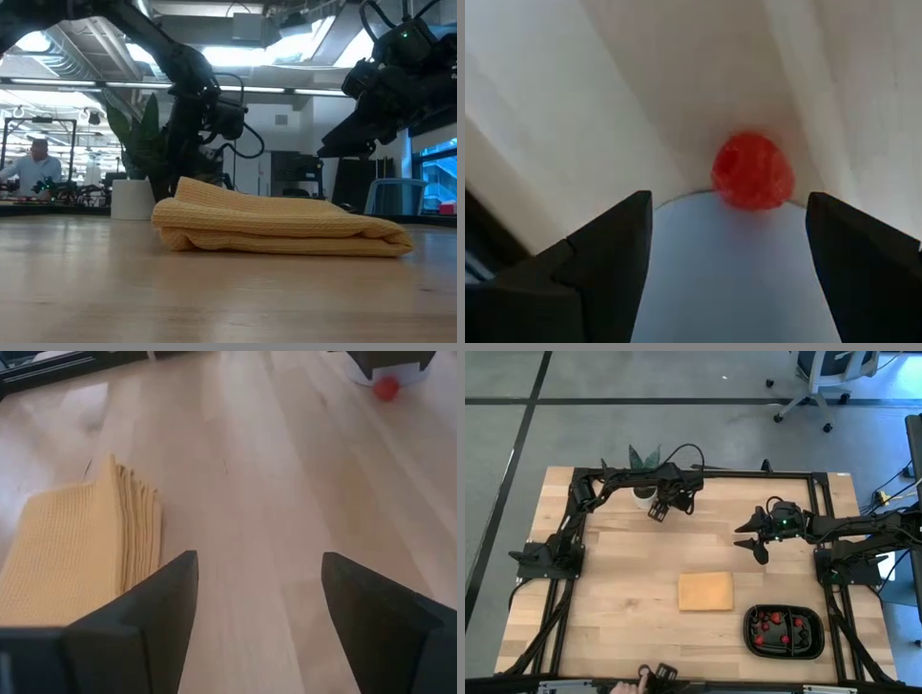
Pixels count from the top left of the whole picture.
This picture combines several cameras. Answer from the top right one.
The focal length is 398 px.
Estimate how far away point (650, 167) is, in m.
0.140
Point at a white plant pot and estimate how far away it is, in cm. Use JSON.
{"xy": [722, 271], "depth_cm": 12.2}
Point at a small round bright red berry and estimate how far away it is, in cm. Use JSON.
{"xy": [753, 172], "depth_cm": 12.1}
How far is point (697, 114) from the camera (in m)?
0.123
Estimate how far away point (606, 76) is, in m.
0.121
